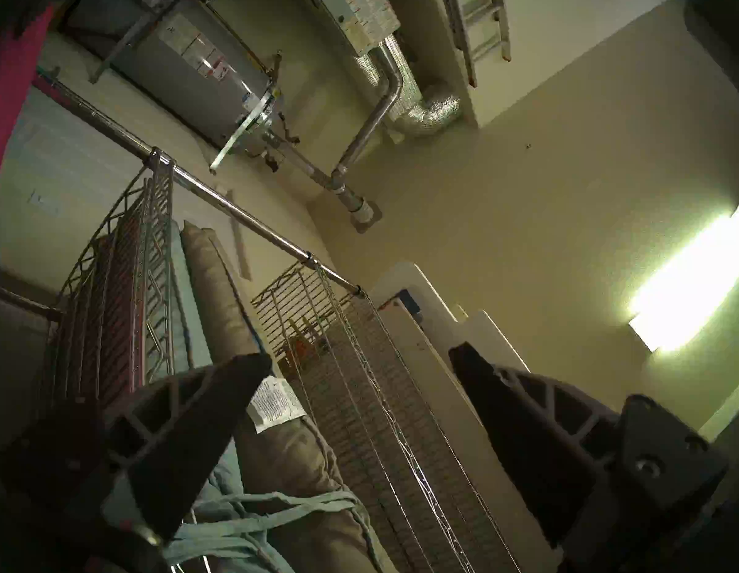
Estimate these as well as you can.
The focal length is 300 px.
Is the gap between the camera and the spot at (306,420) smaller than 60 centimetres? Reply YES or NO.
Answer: YES
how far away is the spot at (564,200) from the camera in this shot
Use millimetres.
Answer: Roughly 1969 millimetres
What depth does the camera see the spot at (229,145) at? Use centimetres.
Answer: Roughly 188.8 centimetres
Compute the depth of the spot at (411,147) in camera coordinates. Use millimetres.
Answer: Roughly 2829 millimetres
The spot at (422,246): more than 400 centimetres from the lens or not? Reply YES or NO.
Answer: NO
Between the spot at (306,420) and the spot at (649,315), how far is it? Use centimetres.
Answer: Roughly 201.9 centimetres
